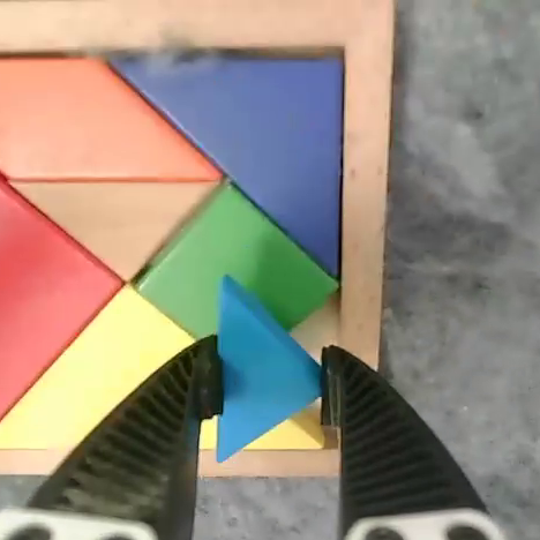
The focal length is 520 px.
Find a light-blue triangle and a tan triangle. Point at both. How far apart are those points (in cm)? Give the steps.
Light-blue triangle: pixel (253, 345), depth ≈ 11.8 cm
Tan triangle: pixel (109, 225), depth ≈ 13.0 cm
Gap across the image ≈ 4.6 cm
Depth gap = 13.0 − 11.8 = 1.2 cm
Distance = √(gap across the image² + depth gap²) = √(4.6² + 1.2²) = 4.8 cm
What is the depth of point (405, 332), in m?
0.143
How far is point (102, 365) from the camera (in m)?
0.145
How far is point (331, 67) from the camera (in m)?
0.117
